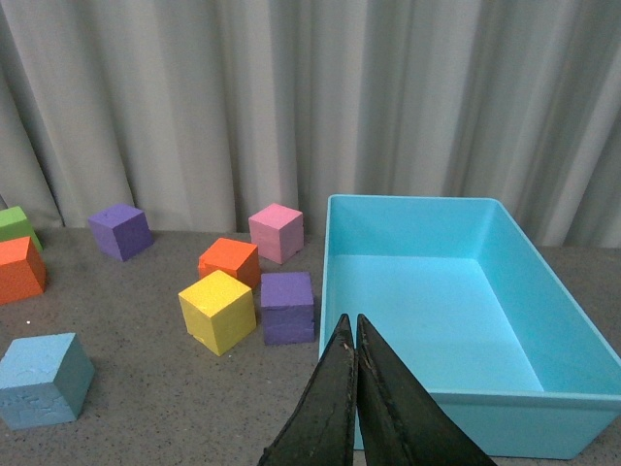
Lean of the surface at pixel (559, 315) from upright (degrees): 3
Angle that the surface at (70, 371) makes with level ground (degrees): 89
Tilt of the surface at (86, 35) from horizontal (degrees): 87
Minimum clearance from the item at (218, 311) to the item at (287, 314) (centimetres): 1
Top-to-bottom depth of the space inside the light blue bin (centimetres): 10
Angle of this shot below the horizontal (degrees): 30
